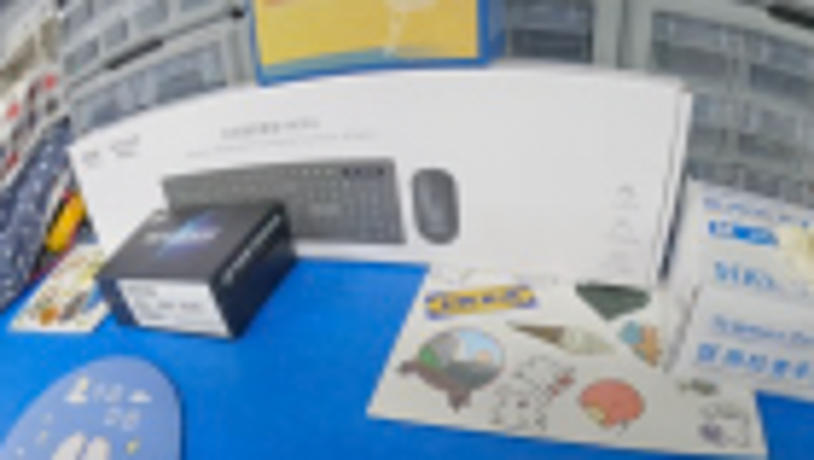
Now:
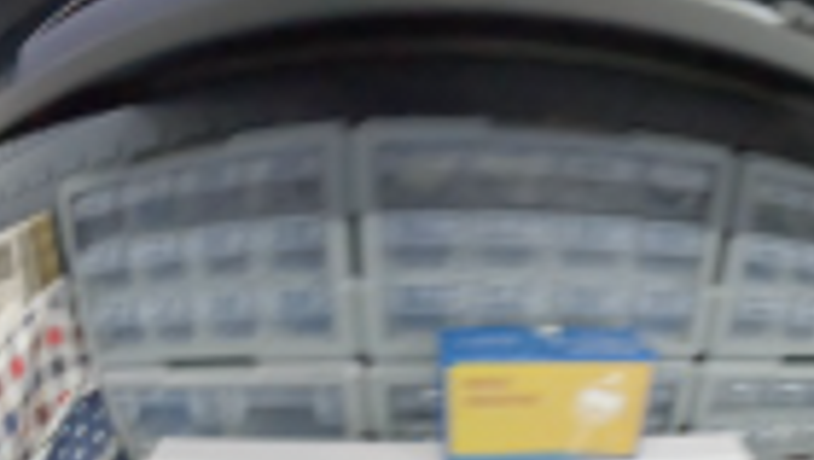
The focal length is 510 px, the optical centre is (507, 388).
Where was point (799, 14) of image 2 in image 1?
out of view
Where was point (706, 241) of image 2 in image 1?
out of view
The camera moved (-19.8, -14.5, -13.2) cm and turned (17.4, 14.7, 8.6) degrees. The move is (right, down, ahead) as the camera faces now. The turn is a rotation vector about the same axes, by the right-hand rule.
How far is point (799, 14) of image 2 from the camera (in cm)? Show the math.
Same point in image 1: out of view, so can't triangulate
Depth by eye ≈ 38.5 cm
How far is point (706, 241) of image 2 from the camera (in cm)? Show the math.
Same point in image 1: out of view, so can't triangulate
Depth by eye ≈ 37.1 cm
